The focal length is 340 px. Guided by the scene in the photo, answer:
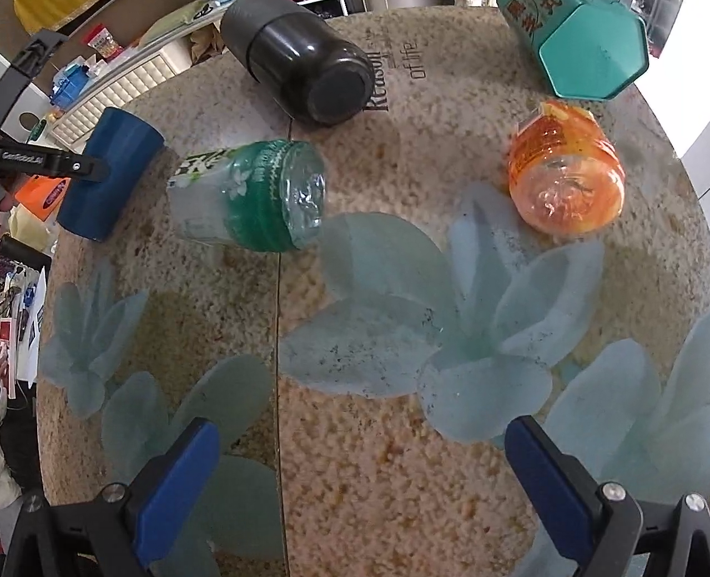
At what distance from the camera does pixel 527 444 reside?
3.51 inches

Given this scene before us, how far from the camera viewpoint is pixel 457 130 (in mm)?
214

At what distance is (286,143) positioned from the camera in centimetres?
16.4

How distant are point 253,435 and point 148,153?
264 millimetres

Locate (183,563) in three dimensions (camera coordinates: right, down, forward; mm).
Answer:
(-129, 195, 162)

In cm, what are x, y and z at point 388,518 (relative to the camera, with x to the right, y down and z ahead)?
(1.8, 12.3, 15.1)

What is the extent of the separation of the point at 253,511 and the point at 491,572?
0.146 meters

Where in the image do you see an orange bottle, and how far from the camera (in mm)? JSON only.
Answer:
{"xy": [564, 172], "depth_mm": 134}

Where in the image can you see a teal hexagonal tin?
(578, 28)

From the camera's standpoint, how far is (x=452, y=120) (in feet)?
0.713

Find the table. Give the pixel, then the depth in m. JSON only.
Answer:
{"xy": [389, 527], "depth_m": 0.150}

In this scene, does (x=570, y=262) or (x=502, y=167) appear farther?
(x=502, y=167)

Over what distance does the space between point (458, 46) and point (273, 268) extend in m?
0.257

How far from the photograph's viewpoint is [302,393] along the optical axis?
0.182 m

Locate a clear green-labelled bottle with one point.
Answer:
(251, 194)

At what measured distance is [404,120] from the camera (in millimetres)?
225

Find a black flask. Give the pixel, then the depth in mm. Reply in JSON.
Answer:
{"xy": [301, 72], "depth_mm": 184}

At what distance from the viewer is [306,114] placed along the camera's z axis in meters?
0.205

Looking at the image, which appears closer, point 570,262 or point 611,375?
point 611,375

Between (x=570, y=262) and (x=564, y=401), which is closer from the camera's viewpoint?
(x=564, y=401)

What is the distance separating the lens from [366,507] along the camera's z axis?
0.156 metres
